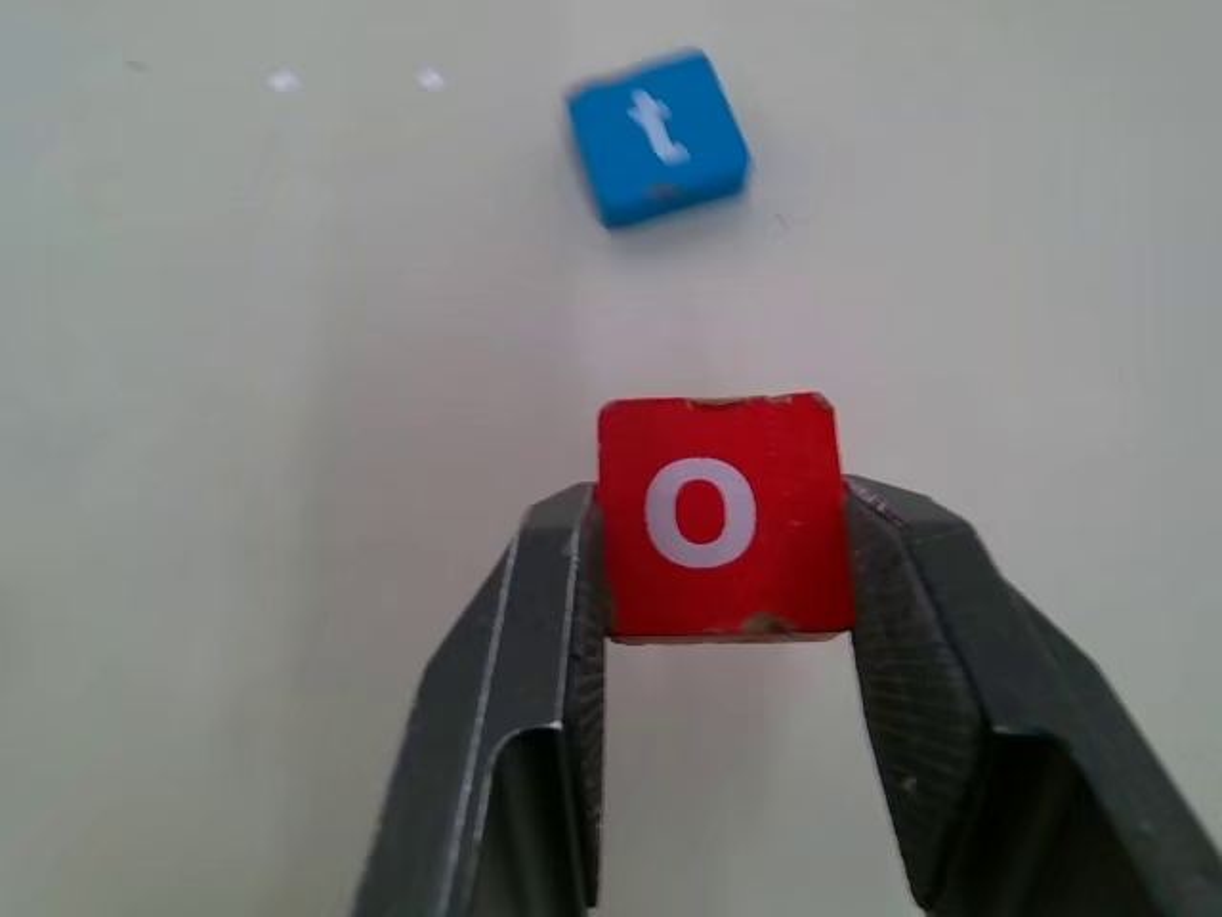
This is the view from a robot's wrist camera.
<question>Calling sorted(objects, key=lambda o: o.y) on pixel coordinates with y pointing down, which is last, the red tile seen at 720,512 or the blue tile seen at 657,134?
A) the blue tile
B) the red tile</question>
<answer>B) the red tile</answer>
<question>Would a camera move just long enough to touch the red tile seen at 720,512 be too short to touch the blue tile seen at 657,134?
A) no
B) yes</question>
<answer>B) yes</answer>
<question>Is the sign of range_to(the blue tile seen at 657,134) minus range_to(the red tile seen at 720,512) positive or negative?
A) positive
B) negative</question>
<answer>A) positive</answer>
